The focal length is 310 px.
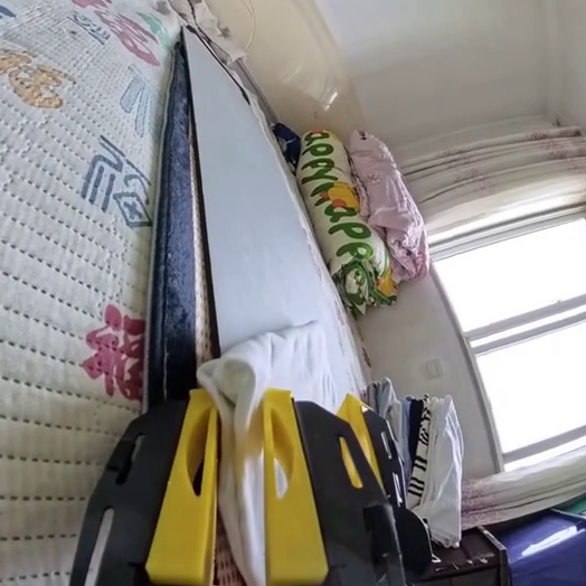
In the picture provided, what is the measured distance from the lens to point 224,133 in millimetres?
747

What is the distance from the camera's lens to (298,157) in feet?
9.041

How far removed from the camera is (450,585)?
911mm

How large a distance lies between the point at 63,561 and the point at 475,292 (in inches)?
132.53

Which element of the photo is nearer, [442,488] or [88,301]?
[88,301]

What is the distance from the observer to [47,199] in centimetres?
19.2

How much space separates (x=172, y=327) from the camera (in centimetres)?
25.7

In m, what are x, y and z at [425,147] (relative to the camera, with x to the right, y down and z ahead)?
(1.468, -1.674, 3.297)

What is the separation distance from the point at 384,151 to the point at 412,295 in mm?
1252

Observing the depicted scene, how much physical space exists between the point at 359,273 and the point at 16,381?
2281 mm

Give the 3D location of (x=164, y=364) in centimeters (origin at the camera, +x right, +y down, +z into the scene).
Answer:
(-10.1, 5.3, 23.2)

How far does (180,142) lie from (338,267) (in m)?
1.840

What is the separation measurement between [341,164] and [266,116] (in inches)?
31.50

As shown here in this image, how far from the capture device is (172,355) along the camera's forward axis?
0.243 metres

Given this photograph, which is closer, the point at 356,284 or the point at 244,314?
the point at 244,314

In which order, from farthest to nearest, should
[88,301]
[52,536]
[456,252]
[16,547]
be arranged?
[456,252] → [88,301] → [52,536] → [16,547]

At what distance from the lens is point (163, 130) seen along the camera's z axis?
1.427 feet

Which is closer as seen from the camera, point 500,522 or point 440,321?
point 500,522

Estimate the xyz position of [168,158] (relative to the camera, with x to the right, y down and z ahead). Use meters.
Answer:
(-0.158, -0.191, 0.398)

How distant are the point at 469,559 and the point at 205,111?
1.934 meters

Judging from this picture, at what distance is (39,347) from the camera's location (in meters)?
0.146

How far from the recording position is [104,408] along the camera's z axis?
6.74 inches

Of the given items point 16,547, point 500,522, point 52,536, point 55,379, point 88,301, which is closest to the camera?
point 16,547
